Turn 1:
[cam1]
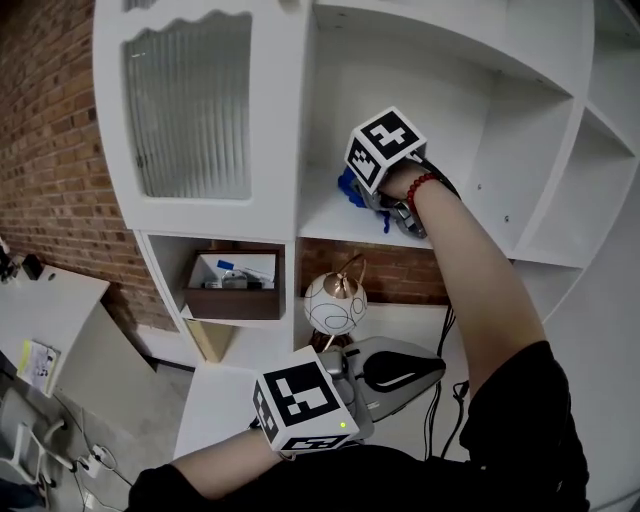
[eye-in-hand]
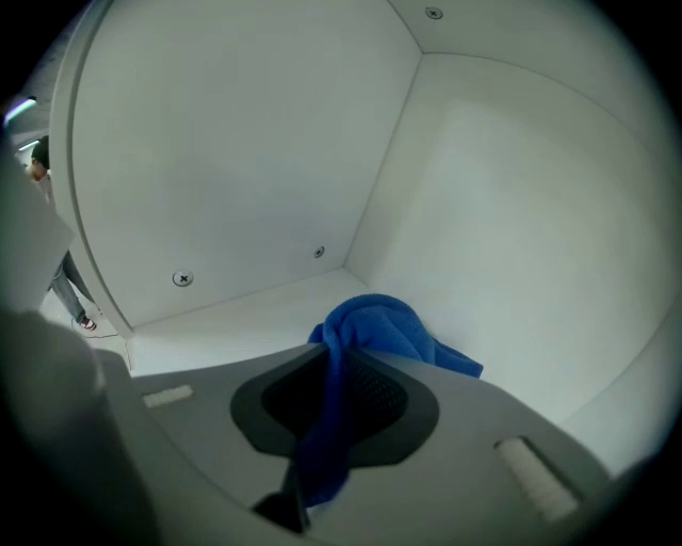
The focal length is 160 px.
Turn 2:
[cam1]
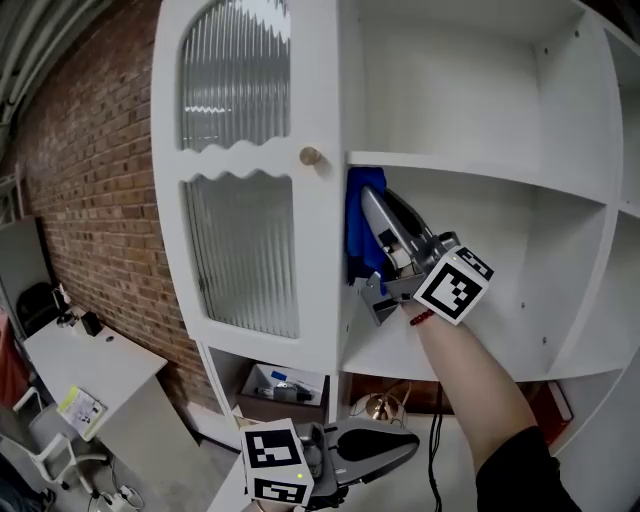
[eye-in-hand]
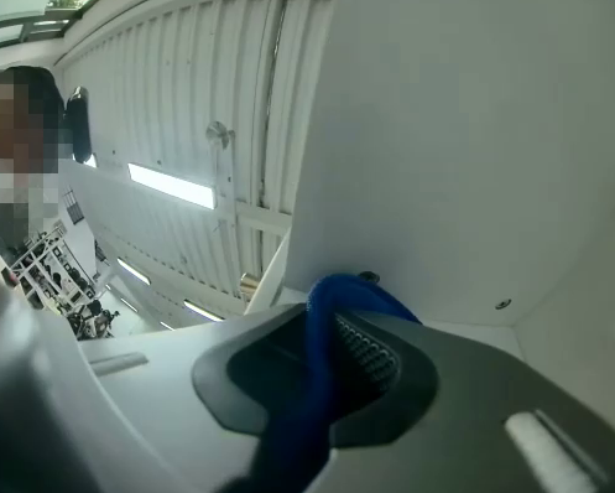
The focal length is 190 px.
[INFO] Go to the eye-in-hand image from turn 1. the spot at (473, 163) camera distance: 107 mm.
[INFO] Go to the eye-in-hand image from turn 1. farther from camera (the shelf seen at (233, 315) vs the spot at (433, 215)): The spot at (433, 215).
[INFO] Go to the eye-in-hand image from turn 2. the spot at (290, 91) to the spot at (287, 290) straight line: 1487 mm.
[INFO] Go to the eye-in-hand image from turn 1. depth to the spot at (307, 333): 137 mm.
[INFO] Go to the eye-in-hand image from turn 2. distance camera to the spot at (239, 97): 1150 mm.
